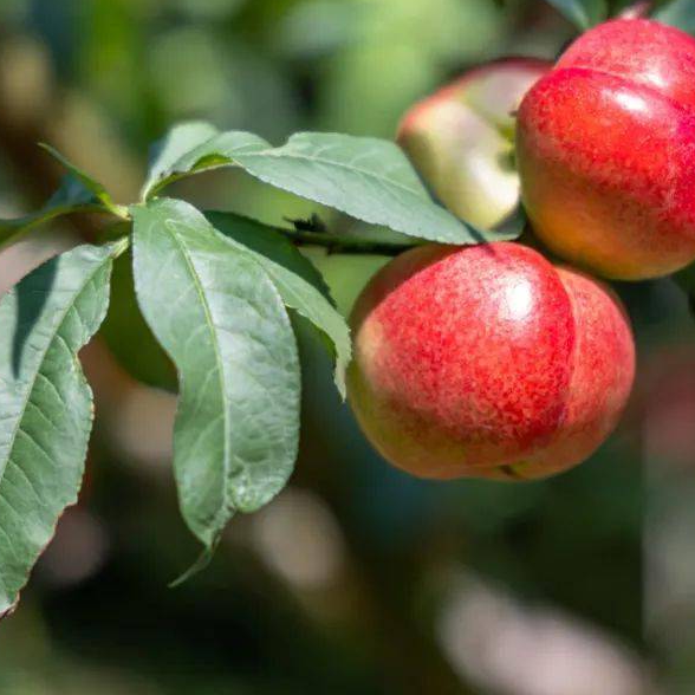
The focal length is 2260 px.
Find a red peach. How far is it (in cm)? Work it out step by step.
Pixel: (488, 363)
Edge pixels: (356, 356), (634, 371)
Span in pixels = sqrt((634 - 356)^2 + (371 - 356)^2) = 278 px
Physical span: about 6.1 cm
Depth = focal length * physical span / span in pixels = 2260 * 6.1 / 278 = 49.6 cm
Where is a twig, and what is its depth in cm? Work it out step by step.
Pixel: (343, 242)
Edge pixels: (275, 229), (419, 245)
Span in pixels = sqrt((419 - 275)^2 + (245 - 229)^2) = 145 px
Physical span: about 3.2 cm
Depth = focal length * physical span / span in pixels = 2260 * 3.2 / 145 = 49.9 cm
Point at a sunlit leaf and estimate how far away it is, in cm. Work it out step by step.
Pixel: (339, 180)
Edge pixels: (188, 149), (518, 226)
Span in pixels = sqrt((518 - 188)^2 + (226 - 149)^2) = 339 px
Physical span: about 7.3 cm
Depth = focal length * physical span / span in pixels = 2260 * 7.3 / 339 = 48.7 cm
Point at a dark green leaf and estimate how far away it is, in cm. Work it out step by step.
Pixel: (219, 362)
Edge pixels: (181, 201), (249, 511)
Span in pixels = sqrt((249 - 181)^2 + (511 - 201)^2) = 317 px
Physical span: about 6.3 cm
Depth = focal length * physical span / span in pixels = 2260 * 6.3 / 317 = 44.9 cm
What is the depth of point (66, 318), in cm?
46.6
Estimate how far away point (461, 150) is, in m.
0.53
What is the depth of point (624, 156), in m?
0.49
